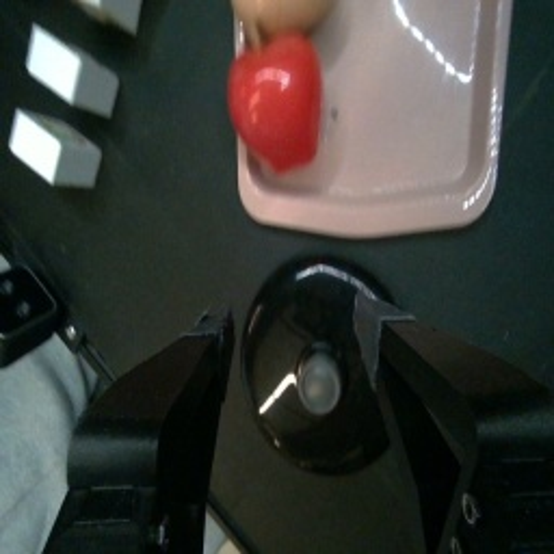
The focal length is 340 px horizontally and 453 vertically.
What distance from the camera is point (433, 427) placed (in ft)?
0.36

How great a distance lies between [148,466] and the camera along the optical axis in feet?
0.23

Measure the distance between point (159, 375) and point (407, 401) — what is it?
0.265 feet

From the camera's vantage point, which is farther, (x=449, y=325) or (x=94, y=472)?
(x=449, y=325)

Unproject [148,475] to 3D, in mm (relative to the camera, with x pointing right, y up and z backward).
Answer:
(-27, -31, -70)

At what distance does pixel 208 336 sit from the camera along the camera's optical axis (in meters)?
0.11

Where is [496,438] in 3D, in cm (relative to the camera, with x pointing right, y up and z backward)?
(4.6, -2.6, -7.0)

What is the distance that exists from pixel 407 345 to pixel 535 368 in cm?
22.6

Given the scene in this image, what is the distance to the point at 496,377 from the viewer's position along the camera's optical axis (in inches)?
3.11

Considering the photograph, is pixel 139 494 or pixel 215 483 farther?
pixel 215 483

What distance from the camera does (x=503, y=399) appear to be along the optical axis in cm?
7.3

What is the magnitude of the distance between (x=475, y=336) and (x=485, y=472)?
0.729 feet

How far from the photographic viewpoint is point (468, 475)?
0.07 m

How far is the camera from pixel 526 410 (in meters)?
0.07

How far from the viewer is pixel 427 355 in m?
0.09

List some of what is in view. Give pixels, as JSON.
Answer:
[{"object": "glossy black bowl", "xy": [321, 388]}, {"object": "red pepper", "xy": [278, 98]}, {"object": "pink tray", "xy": [412, 130]}]
